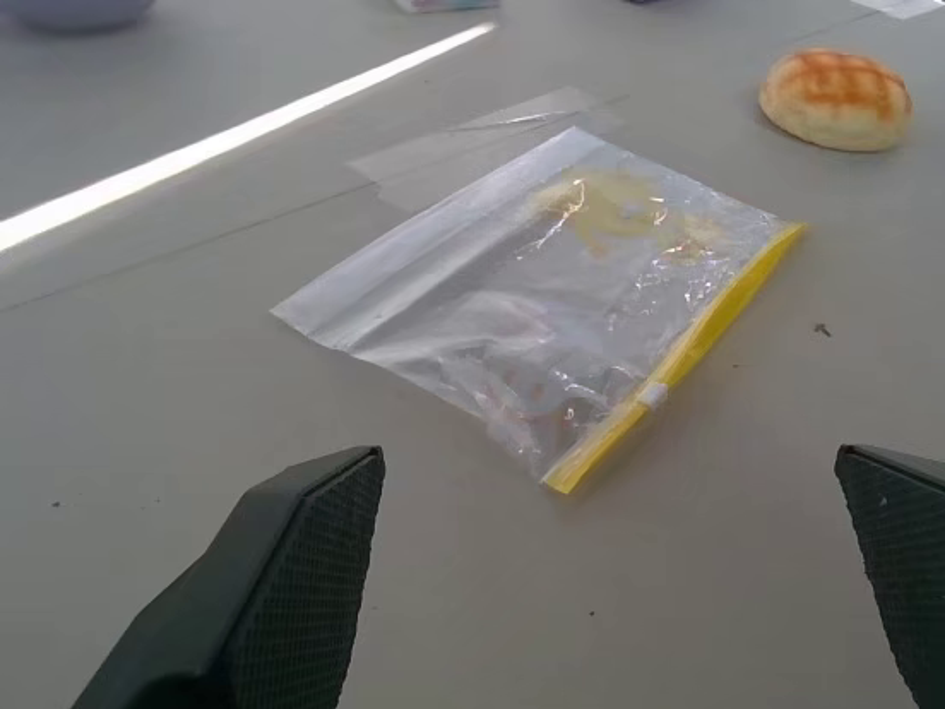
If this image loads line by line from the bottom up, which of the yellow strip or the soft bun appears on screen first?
The yellow strip.
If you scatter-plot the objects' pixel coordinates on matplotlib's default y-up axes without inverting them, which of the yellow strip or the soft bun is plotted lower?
The soft bun.
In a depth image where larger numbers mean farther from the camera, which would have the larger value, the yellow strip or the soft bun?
The soft bun.
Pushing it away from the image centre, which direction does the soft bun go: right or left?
Right.
